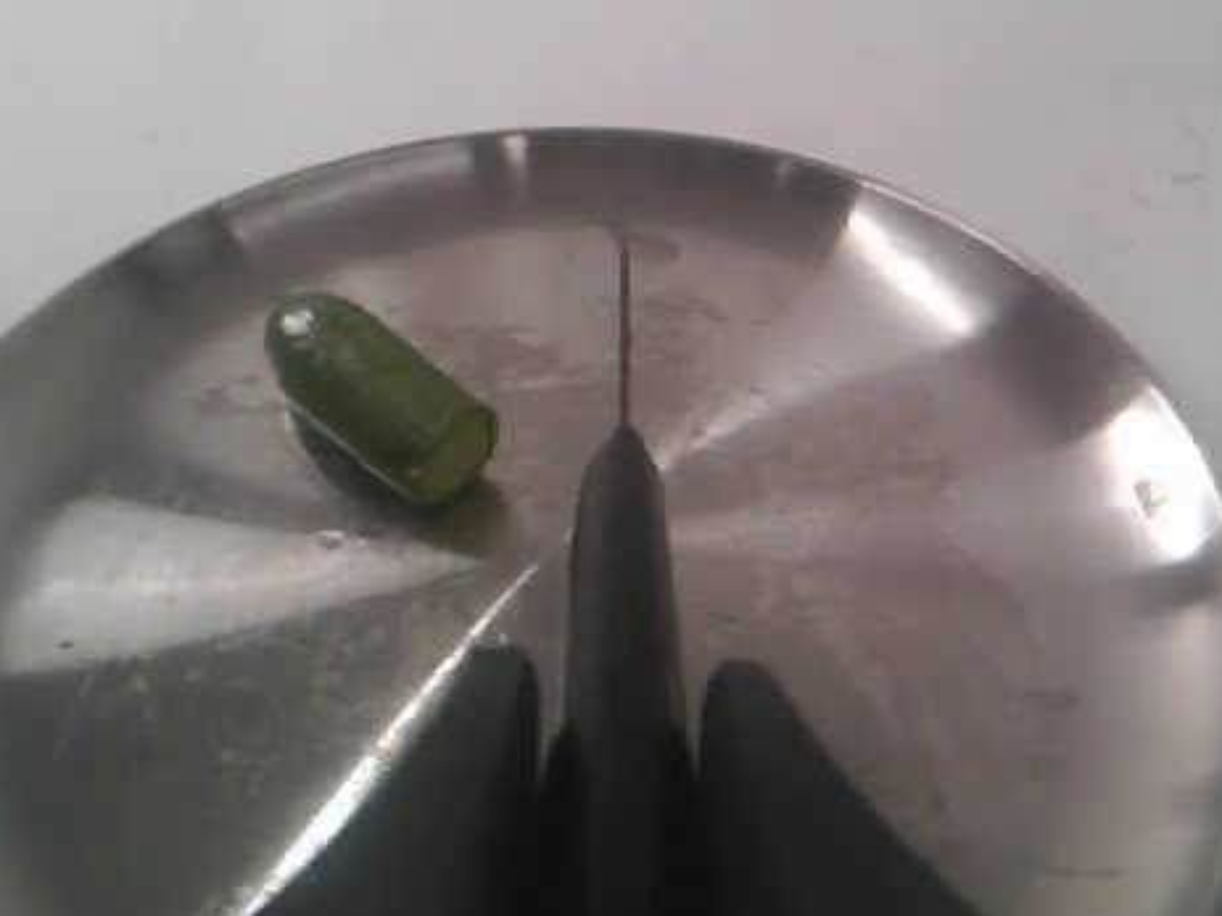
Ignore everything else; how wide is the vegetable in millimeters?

25mm

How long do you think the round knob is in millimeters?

No round knob in view, so I can't say.

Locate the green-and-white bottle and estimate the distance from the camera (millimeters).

The camera can't see the green-and-white bottle from here.

